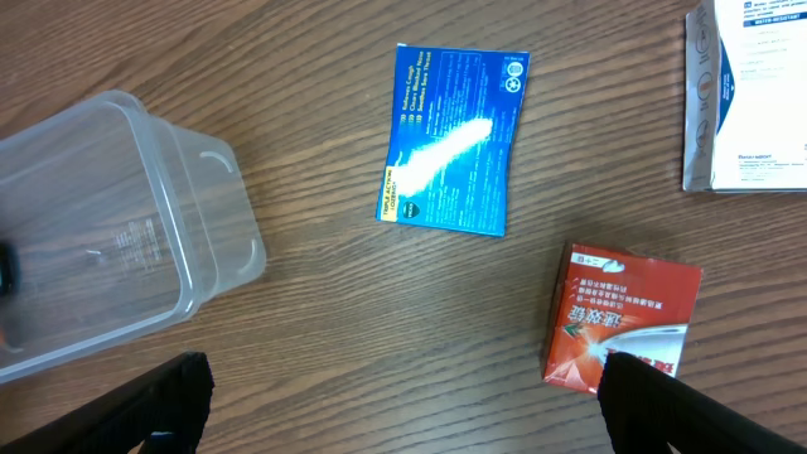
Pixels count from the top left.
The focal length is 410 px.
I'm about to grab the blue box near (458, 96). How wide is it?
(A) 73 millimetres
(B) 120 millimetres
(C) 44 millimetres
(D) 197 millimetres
A
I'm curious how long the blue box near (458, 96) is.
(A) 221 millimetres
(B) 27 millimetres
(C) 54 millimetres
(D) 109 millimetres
D
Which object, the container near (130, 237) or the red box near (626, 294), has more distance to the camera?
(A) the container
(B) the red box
A
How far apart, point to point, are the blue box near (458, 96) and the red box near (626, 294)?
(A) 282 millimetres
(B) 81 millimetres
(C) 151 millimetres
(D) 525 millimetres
C
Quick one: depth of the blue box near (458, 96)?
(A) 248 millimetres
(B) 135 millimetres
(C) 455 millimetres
A
